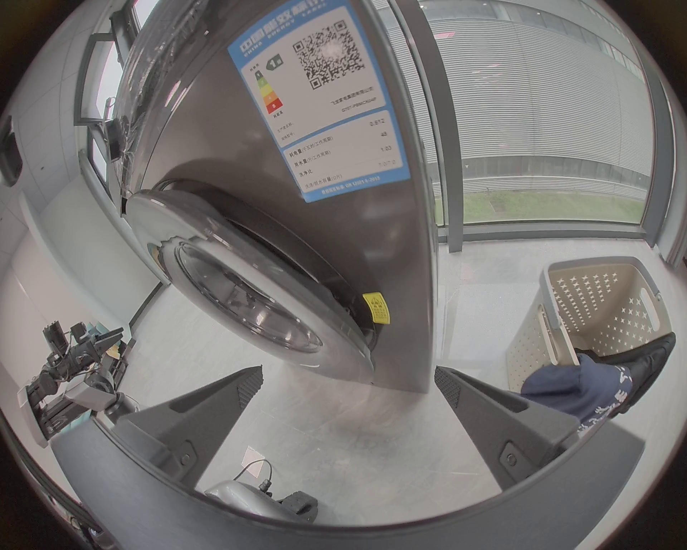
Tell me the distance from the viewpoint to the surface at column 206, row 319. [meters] I'd say 1.201 m.
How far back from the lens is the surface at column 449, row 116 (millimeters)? I'd estimate 439 mm.
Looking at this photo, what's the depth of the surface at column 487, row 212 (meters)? Depth: 0.764 m.
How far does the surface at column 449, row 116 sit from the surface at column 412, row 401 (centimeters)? They're about 90.8 cm apart.
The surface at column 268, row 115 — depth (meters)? Maybe 0.079 m.
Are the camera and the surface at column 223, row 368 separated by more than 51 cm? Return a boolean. true
